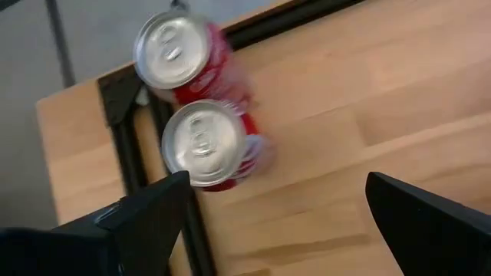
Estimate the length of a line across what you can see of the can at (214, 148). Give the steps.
Actual size: about 5.9 cm
Endpoints: (186, 105), (237, 183)
Apparent size = sqrt((237 - 186)^2 + (183 - 105)^2) = 93 px
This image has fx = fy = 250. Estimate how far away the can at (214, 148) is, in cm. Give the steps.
Depth = focal length * actual size / apparent size = 250 * 5.9 / 93 = 15.9 cm
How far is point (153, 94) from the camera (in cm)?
27.7
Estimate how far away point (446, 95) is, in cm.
23.3
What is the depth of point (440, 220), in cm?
6.7
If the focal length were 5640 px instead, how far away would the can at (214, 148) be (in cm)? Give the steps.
Depth = focal length * actual size / apparent size = 5640 * 5.9 / 93 = 357.8 cm
